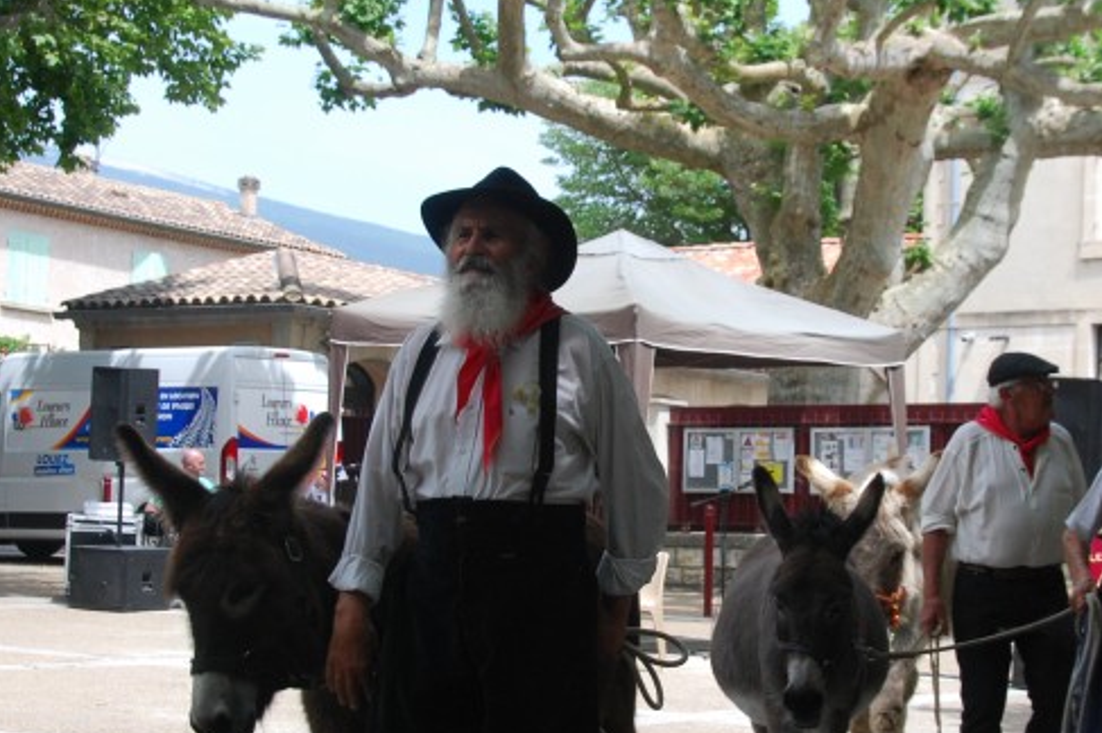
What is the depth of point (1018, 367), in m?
9.210
